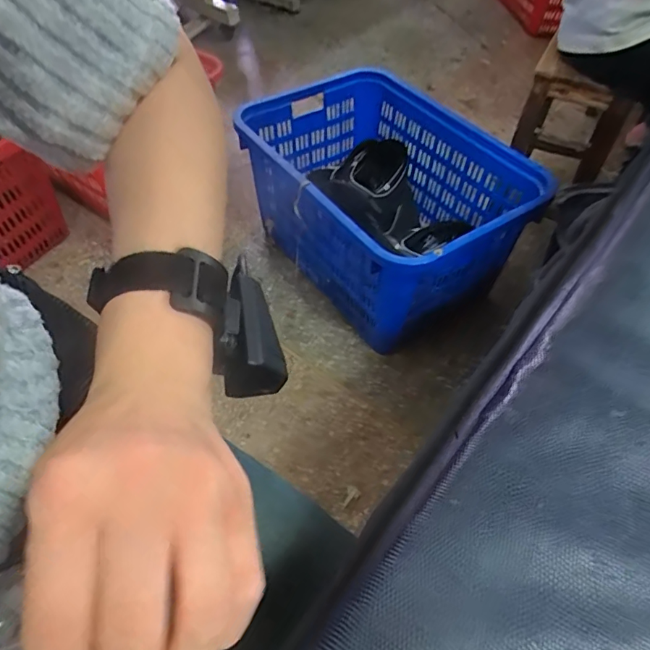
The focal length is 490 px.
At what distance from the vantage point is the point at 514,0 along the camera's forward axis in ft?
7.745

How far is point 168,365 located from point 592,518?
198mm

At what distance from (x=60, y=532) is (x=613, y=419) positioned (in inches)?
9.40

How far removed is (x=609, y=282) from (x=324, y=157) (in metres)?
1.157

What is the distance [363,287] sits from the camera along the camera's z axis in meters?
1.044

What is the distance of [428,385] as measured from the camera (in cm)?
109.2

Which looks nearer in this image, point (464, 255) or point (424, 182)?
point (464, 255)

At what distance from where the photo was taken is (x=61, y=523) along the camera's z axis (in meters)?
0.142

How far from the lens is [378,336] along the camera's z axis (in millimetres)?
1135

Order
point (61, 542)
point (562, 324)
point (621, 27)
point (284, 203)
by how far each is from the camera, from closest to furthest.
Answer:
1. point (61, 542)
2. point (562, 324)
3. point (621, 27)
4. point (284, 203)

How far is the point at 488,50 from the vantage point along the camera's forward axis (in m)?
2.257

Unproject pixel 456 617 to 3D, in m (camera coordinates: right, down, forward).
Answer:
(0.052, 0.115, 0.193)

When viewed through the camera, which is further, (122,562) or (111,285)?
(111,285)

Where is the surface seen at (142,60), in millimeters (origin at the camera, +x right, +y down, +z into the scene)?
(-93, -134, 249)

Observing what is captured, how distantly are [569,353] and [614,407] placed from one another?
3.7cm

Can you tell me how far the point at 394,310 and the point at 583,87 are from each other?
0.617 metres

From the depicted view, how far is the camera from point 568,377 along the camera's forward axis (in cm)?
25.6

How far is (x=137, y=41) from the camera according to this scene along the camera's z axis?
245mm

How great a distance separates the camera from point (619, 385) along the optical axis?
0.834 ft

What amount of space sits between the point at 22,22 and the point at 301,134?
1184 millimetres

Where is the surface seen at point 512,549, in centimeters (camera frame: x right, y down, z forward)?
(8.0, 9.5, 20.9)

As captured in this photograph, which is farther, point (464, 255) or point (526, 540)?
point (464, 255)

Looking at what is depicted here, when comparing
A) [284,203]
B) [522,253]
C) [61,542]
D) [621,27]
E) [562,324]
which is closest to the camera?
[61,542]
